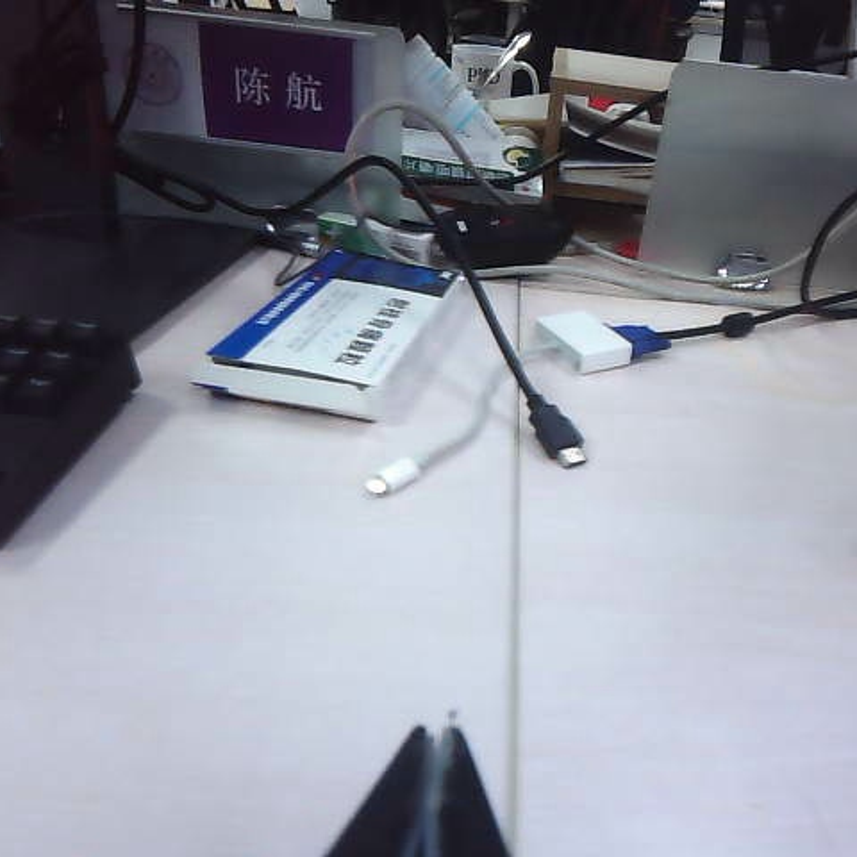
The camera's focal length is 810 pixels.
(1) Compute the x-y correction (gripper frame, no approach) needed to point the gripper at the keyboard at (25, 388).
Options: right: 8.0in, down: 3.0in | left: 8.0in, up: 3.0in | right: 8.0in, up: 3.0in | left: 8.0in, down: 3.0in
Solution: left: 8.0in, down: 3.0in
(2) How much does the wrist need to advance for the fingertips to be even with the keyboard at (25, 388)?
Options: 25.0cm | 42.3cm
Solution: 25.0cm
